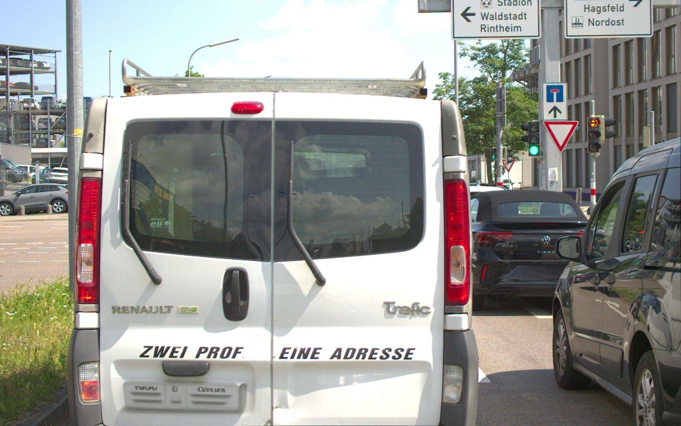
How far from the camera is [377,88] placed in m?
5.47

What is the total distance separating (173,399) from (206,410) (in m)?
0.17

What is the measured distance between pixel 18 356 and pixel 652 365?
15.7 ft

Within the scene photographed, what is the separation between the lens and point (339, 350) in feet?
17.1

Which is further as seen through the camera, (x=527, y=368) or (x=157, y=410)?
(x=527, y=368)

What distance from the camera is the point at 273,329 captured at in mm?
5255

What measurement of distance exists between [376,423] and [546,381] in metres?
4.90

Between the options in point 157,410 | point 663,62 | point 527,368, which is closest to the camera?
point 157,410

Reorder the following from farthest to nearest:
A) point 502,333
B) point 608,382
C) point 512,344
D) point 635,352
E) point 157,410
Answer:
point 502,333 > point 512,344 > point 608,382 > point 635,352 > point 157,410

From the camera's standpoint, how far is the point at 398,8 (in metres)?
28.5

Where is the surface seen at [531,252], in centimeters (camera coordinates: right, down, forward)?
(232, 52, 1461)

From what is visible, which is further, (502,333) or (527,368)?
(502,333)

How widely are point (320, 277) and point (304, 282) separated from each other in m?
0.08

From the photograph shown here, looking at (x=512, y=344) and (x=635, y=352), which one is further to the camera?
(x=512, y=344)

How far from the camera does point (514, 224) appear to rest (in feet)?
48.5

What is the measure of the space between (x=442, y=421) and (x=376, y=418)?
291mm

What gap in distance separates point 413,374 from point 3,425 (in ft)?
9.57

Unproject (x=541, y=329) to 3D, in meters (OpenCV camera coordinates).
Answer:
(2.27, 1.33, 13.51)

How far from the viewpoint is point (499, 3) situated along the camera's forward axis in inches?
1116

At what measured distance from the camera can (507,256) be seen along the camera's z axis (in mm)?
14634

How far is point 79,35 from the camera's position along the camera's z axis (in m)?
12.9

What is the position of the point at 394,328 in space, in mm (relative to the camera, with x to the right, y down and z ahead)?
(244, 516, 5260)

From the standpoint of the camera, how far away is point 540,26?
28380mm
